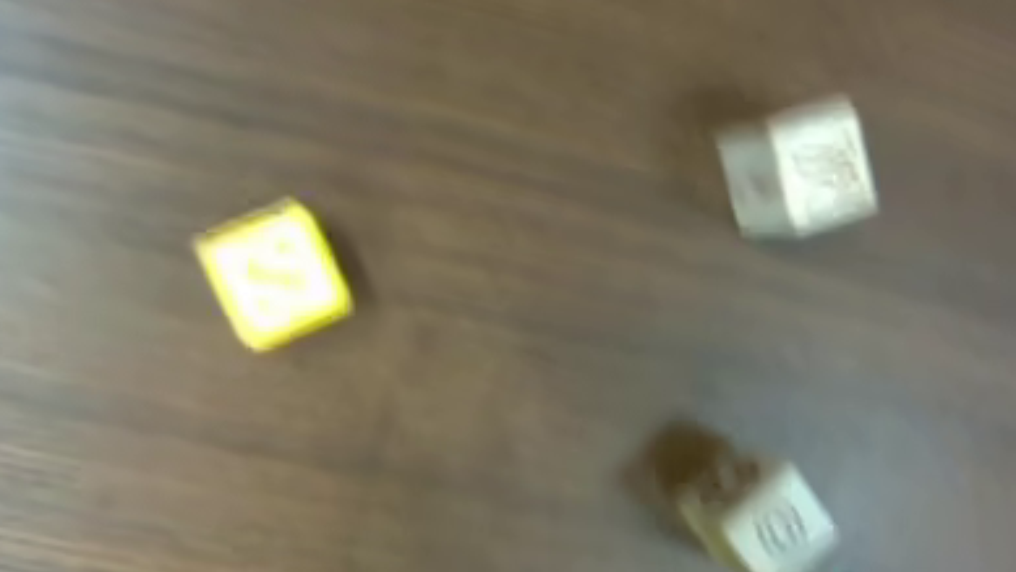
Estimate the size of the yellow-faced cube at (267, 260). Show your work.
Real size: about 3.4 cm
Endpoints: (247, 216), (301, 335)
Apparent size = sqrt((301 - 247)^2 + (335 - 216)^2) = 131 px
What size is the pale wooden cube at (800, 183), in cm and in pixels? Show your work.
Real size: about 3.6 cm
Endpoints: (783, 113), (813, 233)
Apparent size = sqrt((813 - 783)^2 + (233 - 113)^2) = 124 px
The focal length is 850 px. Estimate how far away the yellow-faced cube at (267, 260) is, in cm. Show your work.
Distance from the camera = focal length * real size / apparent size = 850 * 3.4 / 131 = 22.1 cm
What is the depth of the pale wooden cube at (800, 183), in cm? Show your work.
Distance from the camera = focal length * real size / apparent size = 850 * 3.6 / 124 = 24.7 cm
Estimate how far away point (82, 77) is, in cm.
23.6
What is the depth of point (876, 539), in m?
0.30
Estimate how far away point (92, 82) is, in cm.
23.7
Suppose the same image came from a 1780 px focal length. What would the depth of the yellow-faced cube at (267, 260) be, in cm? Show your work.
Distance from the camera = focal length * real size / apparent size = 1780 * 3.4 / 131 = 46.2 cm
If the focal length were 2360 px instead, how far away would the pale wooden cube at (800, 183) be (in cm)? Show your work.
Distance from the camera = focal length * real size / apparent size = 2360 * 3.6 / 124 = 68.5 cm
